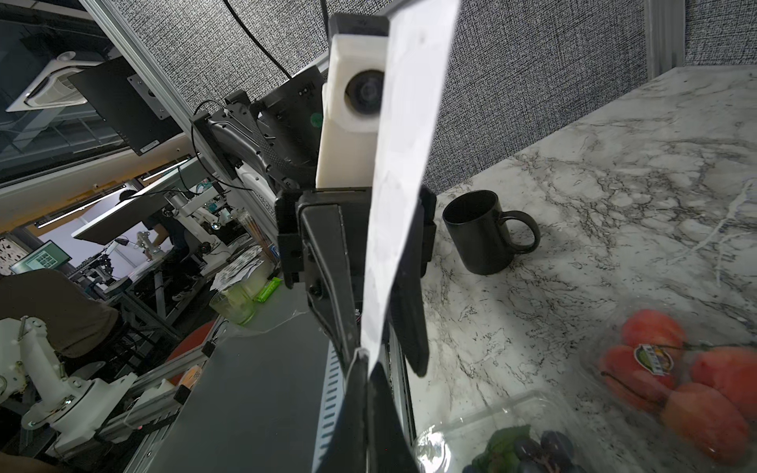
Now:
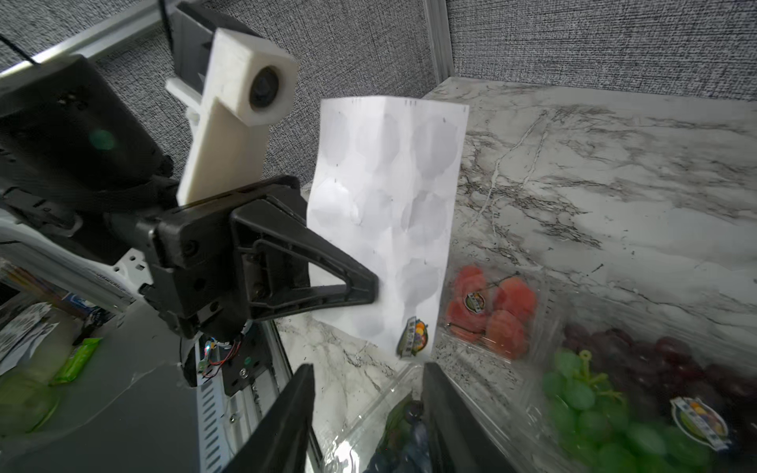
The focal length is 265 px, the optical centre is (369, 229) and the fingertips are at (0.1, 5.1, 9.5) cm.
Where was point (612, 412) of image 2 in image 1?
out of view
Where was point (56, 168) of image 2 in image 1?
[287, 139]
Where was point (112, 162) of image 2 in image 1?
[315, 138]
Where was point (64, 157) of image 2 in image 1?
[293, 132]
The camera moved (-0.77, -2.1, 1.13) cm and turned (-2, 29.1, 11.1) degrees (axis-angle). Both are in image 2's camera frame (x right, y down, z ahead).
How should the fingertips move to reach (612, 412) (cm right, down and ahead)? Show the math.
In image 1: out of view, so can't triangulate
Depth by eye ≈ 18.7 cm
Right of the camera ≈ 17.3 cm
Down from the camera ≈ 12.1 cm
Offset = (right, down, depth) − fingertips = (17.3, 12.1, 18.7) − (0.1, 5.1, 9.5) = (17.2, 7.0, 9.2) cm
Between the fingers? no
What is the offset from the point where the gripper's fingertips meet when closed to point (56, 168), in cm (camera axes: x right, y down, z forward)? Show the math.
In image 1: (287, 139)
Lens distortion: small, but non-square pixels can throw off triangulation
Depth by eye ≈ 13.5 cm
Right of the camera ≈ -16.0 cm
Down from the camera ≈ -2.9 cm
Offset = (right, down, depth) − fingertips = (-16.0, -2.9, 13.5) − (0.1, 5.1, 9.5) = (-16.1, -8.0, 4.0) cm
Between the fingers? no
